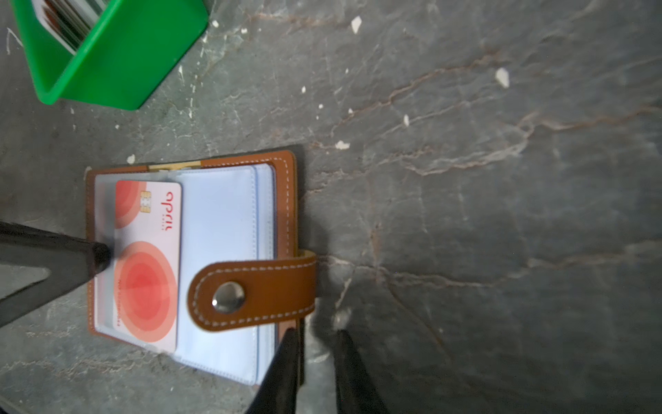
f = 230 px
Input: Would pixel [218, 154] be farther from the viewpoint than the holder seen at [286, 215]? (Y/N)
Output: Y
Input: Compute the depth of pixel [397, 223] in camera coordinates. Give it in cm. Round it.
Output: around 9 centimetres
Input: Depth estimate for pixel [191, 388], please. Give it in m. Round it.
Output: around 0.13 metres
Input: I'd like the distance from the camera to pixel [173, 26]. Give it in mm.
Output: around 119 millimetres
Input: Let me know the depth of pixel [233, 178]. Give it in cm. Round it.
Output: around 11 centimetres
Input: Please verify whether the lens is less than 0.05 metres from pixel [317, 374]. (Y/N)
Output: N
